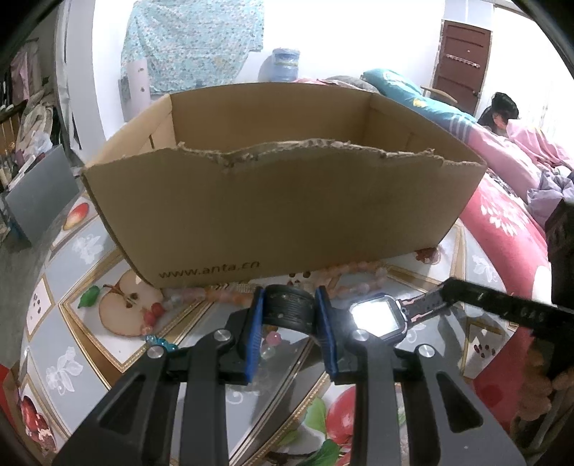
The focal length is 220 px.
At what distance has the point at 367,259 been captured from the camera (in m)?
0.186

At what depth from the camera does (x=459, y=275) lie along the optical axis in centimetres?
18.5

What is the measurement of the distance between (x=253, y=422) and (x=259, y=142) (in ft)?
1.056

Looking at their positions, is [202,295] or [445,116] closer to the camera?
[202,295]

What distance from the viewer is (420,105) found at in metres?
0.533

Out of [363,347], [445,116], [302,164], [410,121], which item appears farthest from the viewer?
[445,116]

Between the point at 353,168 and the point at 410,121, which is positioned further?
the point at 410,121

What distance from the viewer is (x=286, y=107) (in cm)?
26.7

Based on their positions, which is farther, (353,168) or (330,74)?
(330,74)

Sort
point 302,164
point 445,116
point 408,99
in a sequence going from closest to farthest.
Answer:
1. point 302,164
2. point 445,116
3. point 408,99

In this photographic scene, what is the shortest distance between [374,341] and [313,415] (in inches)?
3.23

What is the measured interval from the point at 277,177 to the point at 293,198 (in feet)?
0.054

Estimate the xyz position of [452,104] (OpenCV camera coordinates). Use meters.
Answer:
(1.438, -1.197, 1.220)

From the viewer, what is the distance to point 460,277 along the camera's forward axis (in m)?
0.183

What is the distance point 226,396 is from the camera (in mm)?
109

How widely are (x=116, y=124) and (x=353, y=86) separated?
1.833 m

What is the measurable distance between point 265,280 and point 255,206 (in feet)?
0.245

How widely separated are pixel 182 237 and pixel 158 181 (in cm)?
4.0

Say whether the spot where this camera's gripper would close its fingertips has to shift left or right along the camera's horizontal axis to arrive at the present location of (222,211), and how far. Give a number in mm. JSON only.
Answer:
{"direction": "left", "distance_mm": 34}

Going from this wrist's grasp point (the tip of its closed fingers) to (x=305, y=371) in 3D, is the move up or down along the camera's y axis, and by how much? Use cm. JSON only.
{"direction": "down", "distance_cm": 4.9}

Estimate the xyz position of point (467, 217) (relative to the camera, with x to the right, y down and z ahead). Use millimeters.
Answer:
(278, -37, 253)

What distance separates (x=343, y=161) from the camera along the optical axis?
0.102 m

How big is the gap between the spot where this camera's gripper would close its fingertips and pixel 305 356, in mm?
44

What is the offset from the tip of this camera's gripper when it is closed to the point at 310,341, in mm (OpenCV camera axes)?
(17, 33, 10)

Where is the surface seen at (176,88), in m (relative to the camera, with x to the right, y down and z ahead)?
(-1.007, -1.403, 1.461)

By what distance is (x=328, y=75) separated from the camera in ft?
5.457

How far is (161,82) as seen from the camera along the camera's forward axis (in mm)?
1352
